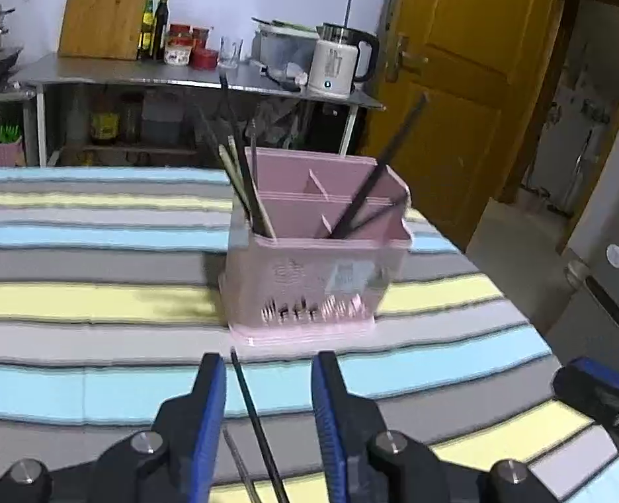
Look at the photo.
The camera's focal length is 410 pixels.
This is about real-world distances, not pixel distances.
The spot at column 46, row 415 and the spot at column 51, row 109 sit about 120.4cm from each other.
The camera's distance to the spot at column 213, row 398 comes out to 9.7cm.
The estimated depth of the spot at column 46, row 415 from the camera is 22.6cm.
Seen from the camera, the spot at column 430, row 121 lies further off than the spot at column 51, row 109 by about 47.4cm.
